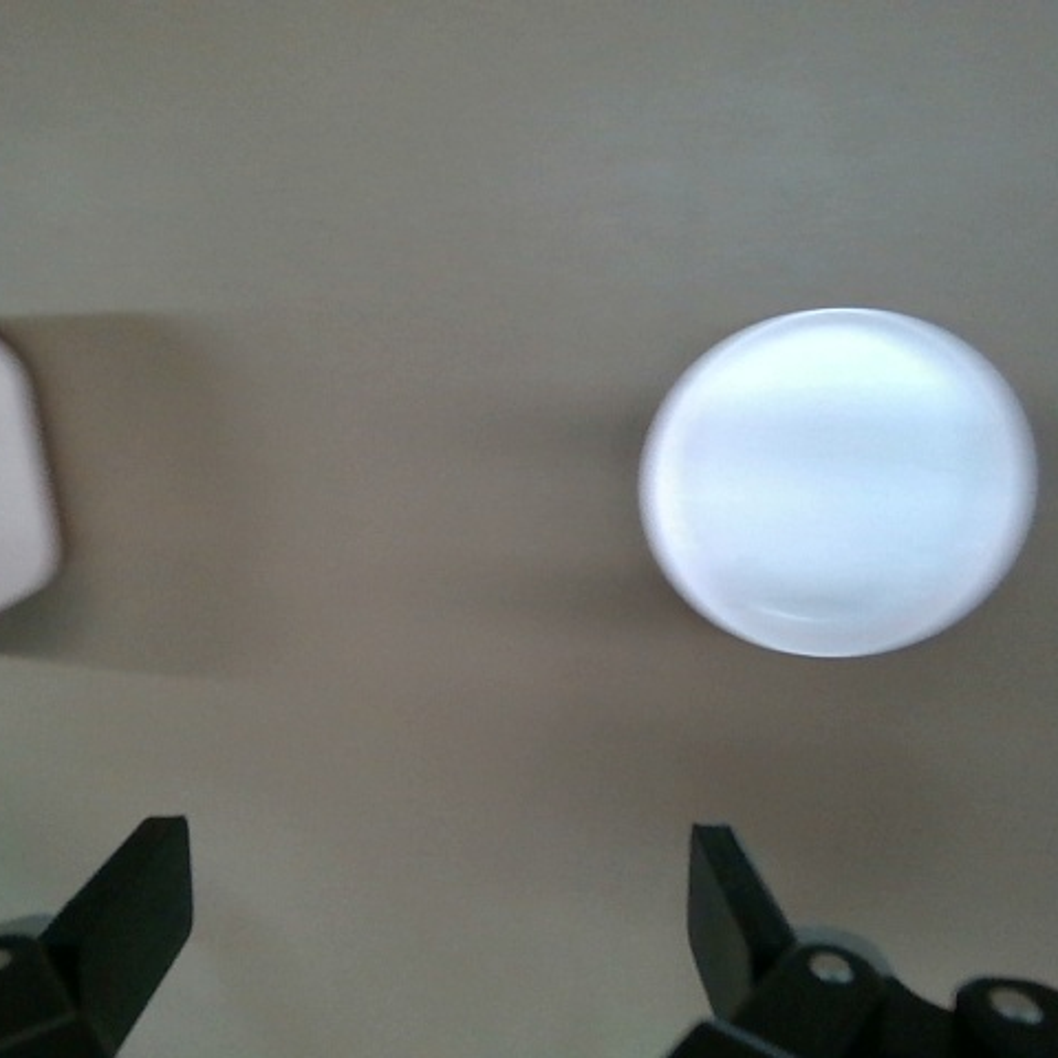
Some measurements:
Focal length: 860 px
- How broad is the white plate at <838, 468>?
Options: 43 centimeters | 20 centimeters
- 20 centimeters
